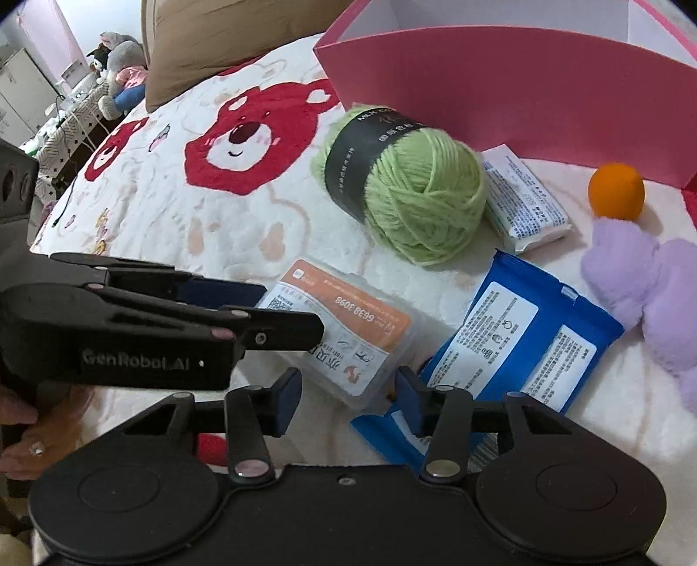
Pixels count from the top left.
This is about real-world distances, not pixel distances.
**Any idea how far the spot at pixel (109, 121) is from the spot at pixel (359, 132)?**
About 1412 millimeters

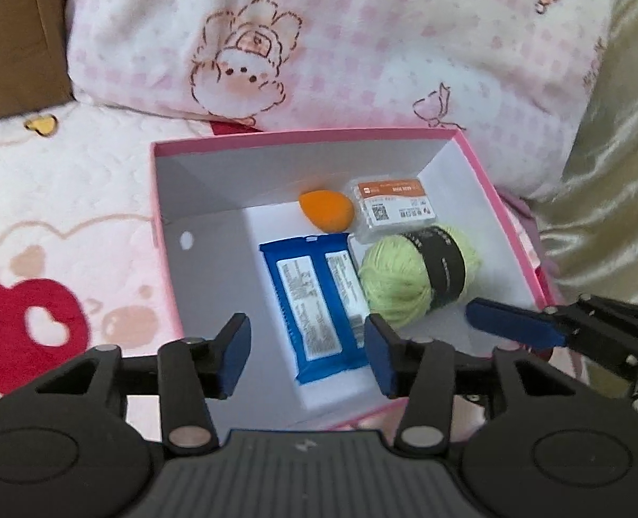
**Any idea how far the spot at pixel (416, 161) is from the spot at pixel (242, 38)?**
About 208 millimeters

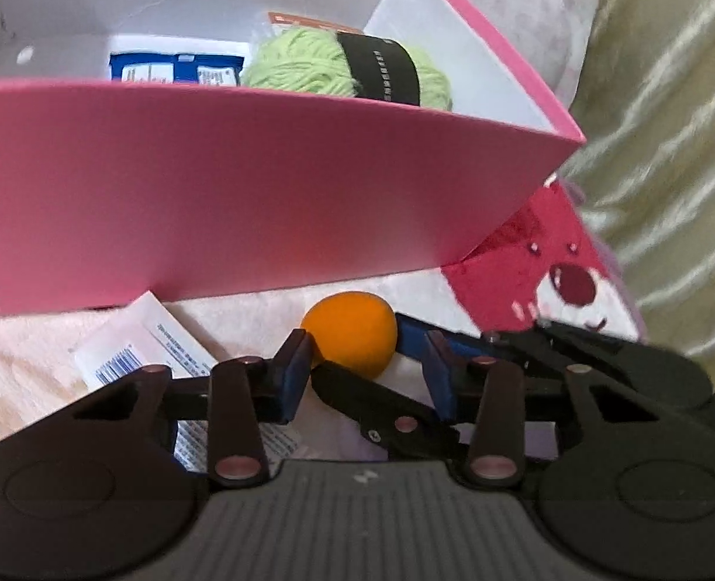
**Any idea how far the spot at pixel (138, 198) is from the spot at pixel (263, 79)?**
About 112 millimeters

